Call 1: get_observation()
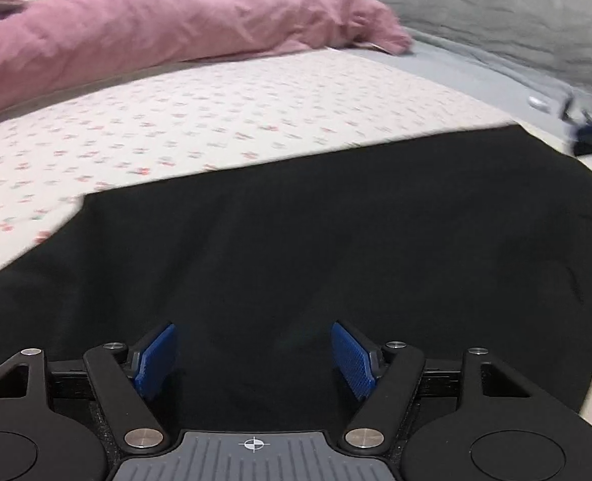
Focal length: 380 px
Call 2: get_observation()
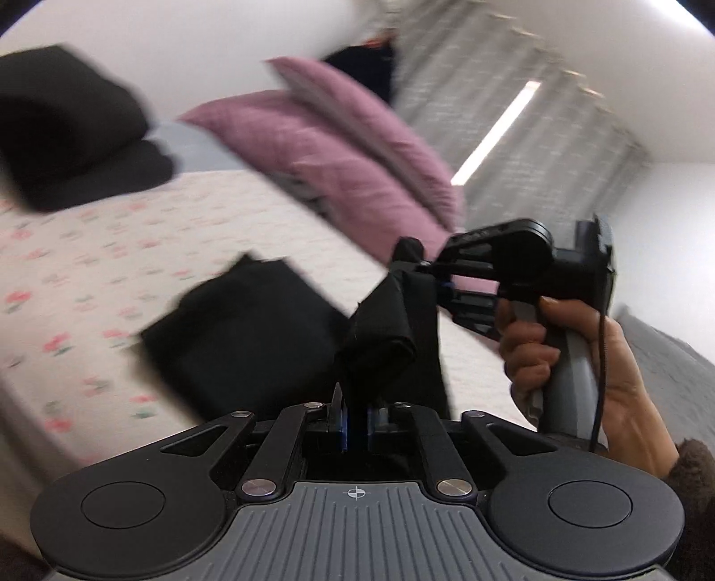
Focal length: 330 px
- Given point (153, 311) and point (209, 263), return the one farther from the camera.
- Point (209, 263)
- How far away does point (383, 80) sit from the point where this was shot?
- 77.5 inches
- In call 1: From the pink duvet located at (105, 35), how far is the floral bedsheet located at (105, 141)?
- 10.6 inches
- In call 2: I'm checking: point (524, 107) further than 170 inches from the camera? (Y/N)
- N
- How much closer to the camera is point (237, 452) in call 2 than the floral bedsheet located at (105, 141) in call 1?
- 10.9 inches
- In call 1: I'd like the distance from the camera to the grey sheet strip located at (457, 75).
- 32.6 inches
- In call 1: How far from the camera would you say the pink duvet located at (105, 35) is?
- 18.6 inches
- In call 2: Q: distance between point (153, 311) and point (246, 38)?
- 62.2 inches
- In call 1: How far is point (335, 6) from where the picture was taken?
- 32.8 inches
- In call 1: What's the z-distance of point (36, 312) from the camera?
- 6.6 inches
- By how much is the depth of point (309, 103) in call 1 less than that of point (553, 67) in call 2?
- 51.3 inches
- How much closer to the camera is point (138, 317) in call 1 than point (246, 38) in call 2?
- 36.6 inches
